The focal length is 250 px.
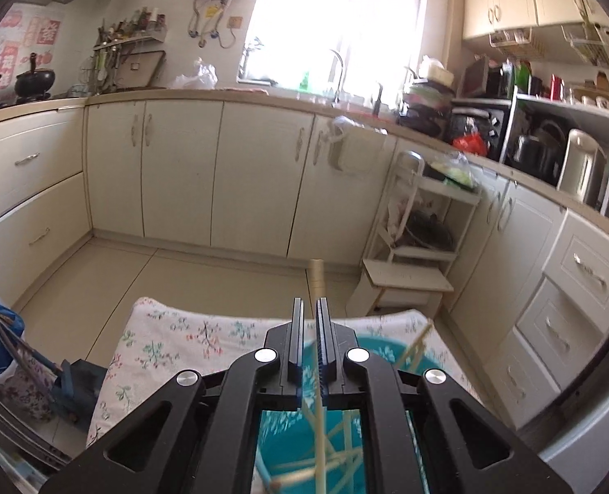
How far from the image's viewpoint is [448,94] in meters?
1.148

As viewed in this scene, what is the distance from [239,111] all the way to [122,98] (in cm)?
58.5

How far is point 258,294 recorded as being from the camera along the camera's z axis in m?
1.074

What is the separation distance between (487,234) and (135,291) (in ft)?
4.894

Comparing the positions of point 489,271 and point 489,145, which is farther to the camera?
point 489,145

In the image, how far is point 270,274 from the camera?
47.50 inches

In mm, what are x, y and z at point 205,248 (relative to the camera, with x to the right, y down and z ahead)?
(-489, 9, 1175)

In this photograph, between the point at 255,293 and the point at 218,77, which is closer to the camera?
the point at 255,293

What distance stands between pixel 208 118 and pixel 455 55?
163.2cm

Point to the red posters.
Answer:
(42,33)

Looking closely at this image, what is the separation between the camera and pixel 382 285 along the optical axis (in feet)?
2.725

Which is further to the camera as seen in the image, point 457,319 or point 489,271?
point 457,319

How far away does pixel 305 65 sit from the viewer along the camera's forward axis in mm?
1264

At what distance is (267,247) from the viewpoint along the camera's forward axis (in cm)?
119.6

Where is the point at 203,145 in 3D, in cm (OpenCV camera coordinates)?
(-42.1, -42.2, 92.9)

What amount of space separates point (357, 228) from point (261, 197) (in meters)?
0.466

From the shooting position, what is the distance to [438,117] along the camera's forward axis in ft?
3.993

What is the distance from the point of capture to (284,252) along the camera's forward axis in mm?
1217
